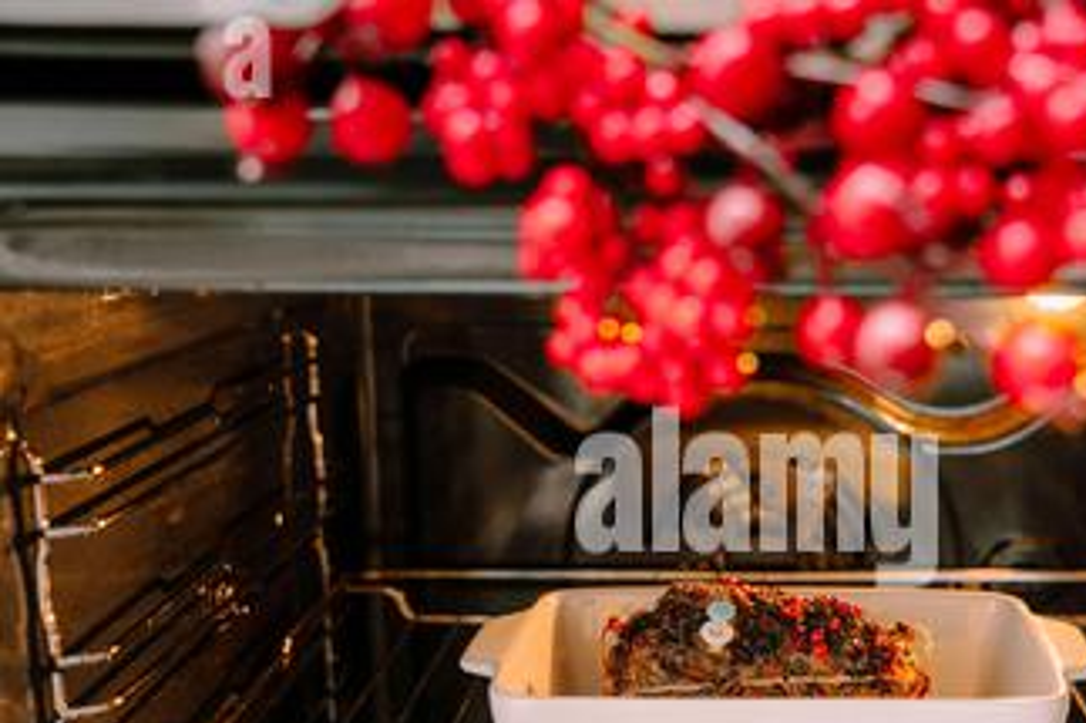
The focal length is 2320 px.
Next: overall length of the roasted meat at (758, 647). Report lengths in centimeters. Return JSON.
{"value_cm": 14.1}
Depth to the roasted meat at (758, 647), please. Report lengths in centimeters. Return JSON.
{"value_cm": 104.3}
